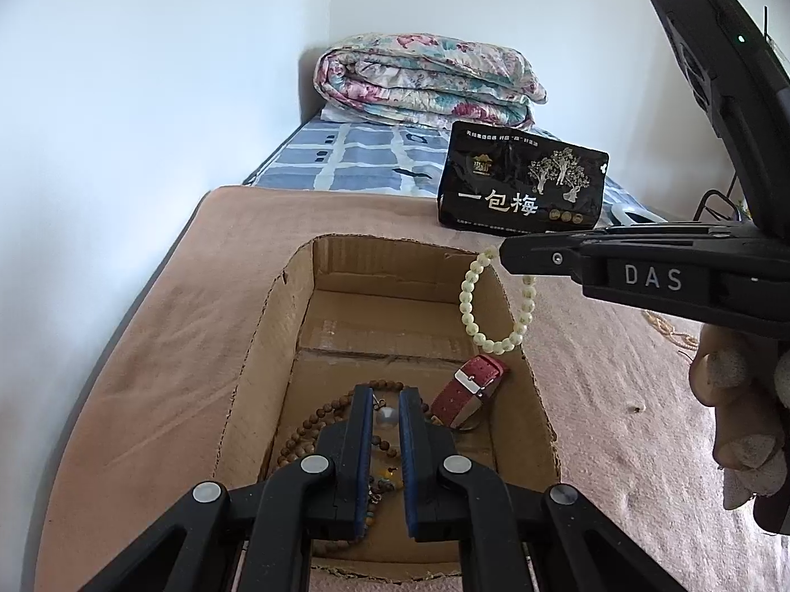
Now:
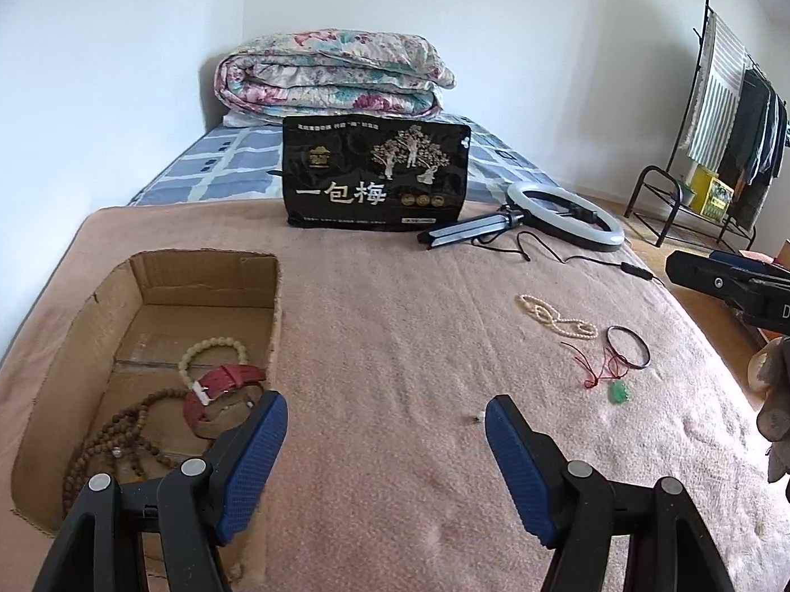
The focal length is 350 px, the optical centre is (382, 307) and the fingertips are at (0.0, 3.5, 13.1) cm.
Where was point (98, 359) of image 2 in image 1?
[285, 345]
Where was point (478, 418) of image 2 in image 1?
[638, 408]
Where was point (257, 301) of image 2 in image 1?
[442, 296]
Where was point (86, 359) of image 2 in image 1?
[276, 344]
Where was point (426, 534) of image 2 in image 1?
[619, 501]
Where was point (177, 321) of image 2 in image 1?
[358, 309]
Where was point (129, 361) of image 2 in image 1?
[319, 349]
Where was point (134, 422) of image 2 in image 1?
[342, 416]
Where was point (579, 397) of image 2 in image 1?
[695, 396]
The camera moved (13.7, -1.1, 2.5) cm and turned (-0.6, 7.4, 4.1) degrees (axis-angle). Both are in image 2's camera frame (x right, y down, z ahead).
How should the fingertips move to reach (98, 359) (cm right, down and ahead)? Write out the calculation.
Same point in image 1: (285, 345)
Lens distortion: too large to triangulate
Estimated depth ≈ 22.2 cm
Right of the camera ≈ -24.3 cm
Down from the camera ≈ 4.4 cm
Offset = (right, down, depth) - fingertips = (-24.3, 4.4, 22.2) - (0.0, 3.5, 13.1) = (-24.3, 0.9, 9.1) cm
If I closed now, would that point be between the fingertips? no
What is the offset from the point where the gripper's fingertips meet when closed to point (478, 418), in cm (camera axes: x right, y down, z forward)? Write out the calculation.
Same point in image 1: (638, 408)
Lens distortion: too large to triangulate
Estimated depth ≈ 25.8 cm
Right of the camera ≈ 7.5 cm
Down from the camera ≈ 8.7 cm
Offset = (right, down, depth) - fingertips = (7.5, 8.7, 25.8) - (0.0, 3.5, 13.1) = (7.5, 5.2, 12.7) cm
If I closed now, would that point be between the fingertips? no
